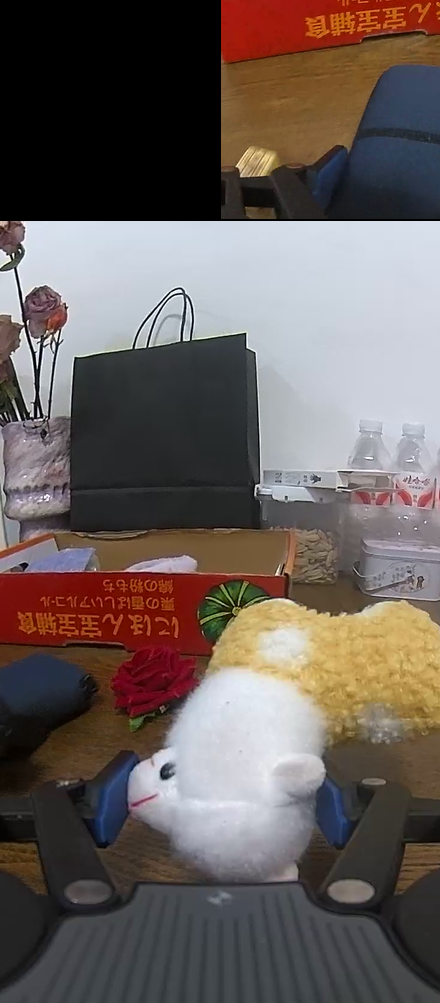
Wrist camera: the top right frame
[INFO] the spot at pixel column 406, row 89 distance to camera: 15.8 centimeters
[INFO] line length the dark navy soft fabric pouch at pixel column 422, row 114 to the small ribbed gold cap at pixel column 258, row 161: 9.5 centimeters
[INFO] d(the spot at pixel column 267, row 210, the spot at pixel column 254, row 46): 15.5 centimeters
[INFO] depth separation the dark navy soft fabric pouch at pixel column 422, row 114 to the small ribbed gold cap at pixel column 258, row 161: 2.9 centimeters
